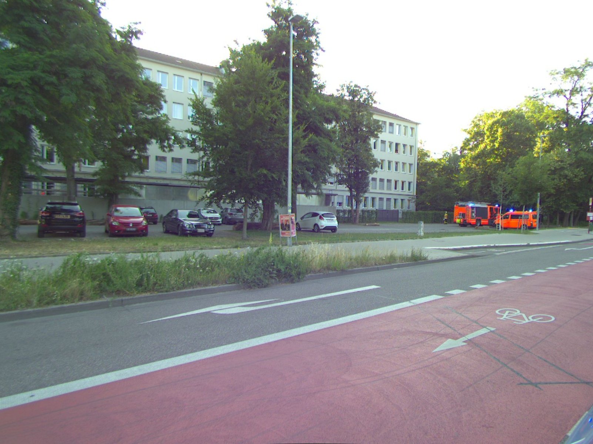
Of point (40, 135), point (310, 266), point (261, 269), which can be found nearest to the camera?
point (261, 269)

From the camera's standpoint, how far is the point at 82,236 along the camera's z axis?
1796 cm

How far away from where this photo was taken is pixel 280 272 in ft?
28.3

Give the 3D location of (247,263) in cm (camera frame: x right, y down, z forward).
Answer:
(-108, 90, 832)

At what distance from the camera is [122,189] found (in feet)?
102

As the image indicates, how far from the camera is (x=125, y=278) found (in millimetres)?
7036

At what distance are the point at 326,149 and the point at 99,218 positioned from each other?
58.5 feet

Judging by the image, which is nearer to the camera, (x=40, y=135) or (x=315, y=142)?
(x=40, y=135)

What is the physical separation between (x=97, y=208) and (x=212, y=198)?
19949 millimetres

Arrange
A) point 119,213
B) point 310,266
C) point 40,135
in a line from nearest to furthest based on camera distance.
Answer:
point 310,266, point 40,135, point 119,213

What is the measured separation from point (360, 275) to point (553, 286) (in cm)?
424

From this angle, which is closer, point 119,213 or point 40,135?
point 40,135

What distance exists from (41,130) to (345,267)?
39.9ft

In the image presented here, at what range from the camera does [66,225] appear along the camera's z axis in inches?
670

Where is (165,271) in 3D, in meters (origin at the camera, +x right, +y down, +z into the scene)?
(-2.58, 0.94, 7.42)

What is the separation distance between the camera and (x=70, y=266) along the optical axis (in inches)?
273

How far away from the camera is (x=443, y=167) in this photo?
246 ft

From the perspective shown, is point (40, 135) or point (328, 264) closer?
point (328, 264)

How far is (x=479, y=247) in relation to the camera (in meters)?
18.1

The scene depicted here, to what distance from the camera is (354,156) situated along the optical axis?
4235 centimetres

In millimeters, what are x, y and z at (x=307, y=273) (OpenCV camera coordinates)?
(276, 1222, 8984)

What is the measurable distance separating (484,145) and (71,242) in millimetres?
60904

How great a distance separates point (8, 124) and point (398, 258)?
41.8 ft
